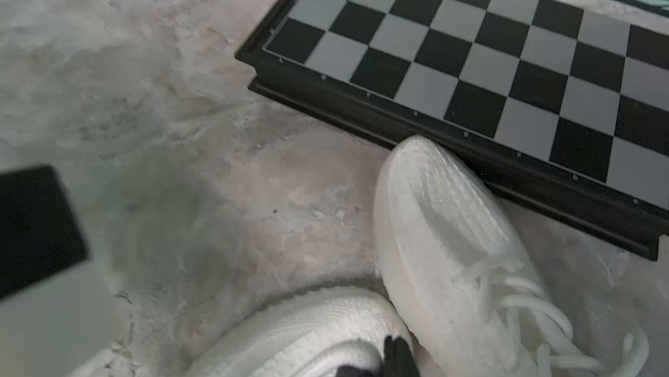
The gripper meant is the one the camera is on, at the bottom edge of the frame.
[request] The black-and-grey folding chessboard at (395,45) is the target. How far do I shift sideways and vertically to align (inches)? Answer in JSON. Count right and down as positive.
[reply] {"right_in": 0.7, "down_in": -0.7}
[request] Moving forward 17 in along where it's aimed, does the hand stay short of the black-and-grey folding chessboard? Answer in JSON.
[reply] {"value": false}
